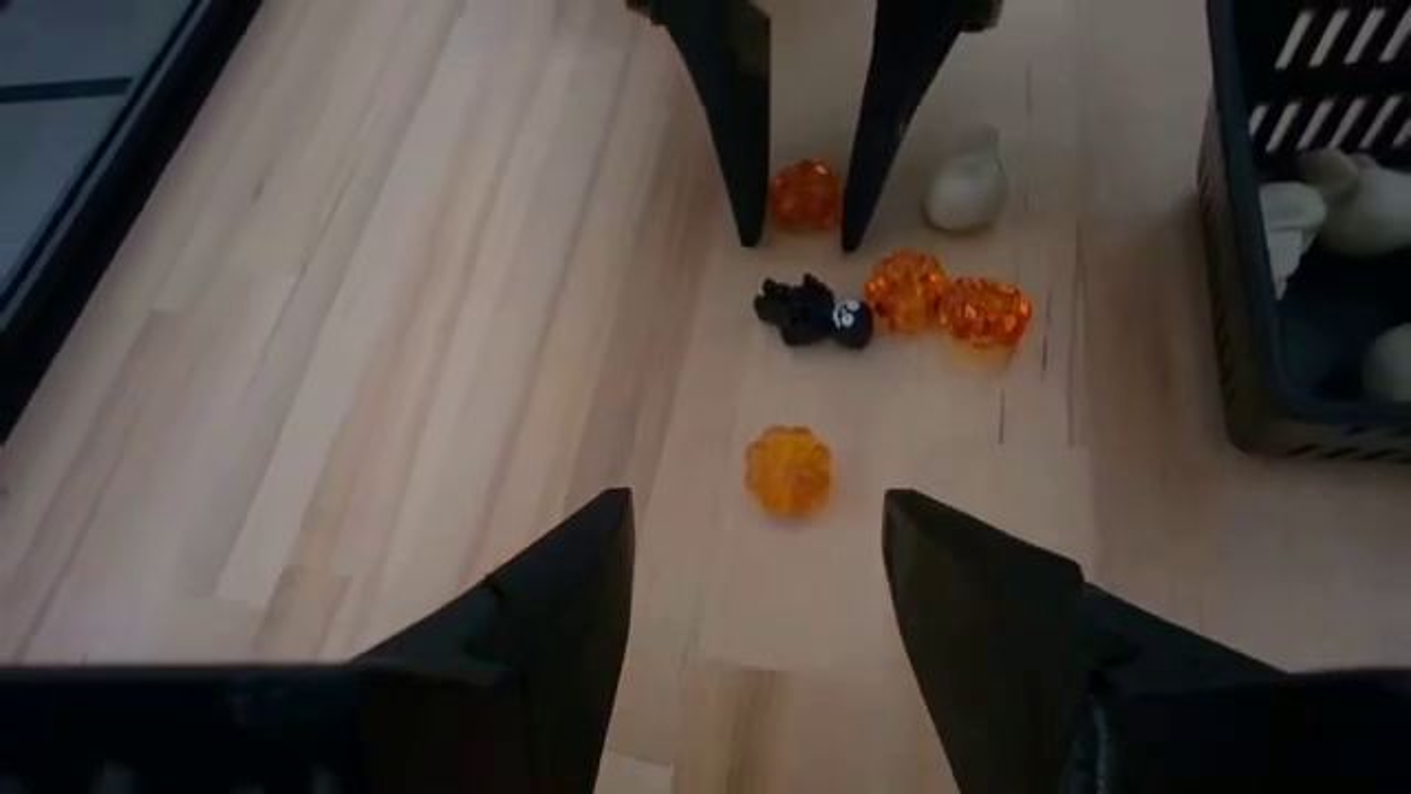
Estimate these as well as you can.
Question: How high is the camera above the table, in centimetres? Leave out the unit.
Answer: 18.5

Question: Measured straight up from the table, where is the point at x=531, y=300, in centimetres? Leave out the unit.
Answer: 0.0

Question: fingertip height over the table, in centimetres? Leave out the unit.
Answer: 7.9

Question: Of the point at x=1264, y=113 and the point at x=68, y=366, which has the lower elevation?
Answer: point at x=68, y=366

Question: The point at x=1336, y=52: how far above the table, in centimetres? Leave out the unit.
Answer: 3.6

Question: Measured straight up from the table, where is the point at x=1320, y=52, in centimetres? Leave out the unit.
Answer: 3.6

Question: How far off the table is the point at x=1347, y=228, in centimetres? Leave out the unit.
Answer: 1.5

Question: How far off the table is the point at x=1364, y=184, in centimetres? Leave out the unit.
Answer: 2.0

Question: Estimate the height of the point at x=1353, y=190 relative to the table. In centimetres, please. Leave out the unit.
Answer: 1.9

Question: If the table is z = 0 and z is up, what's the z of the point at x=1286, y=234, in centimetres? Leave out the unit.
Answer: 1.9

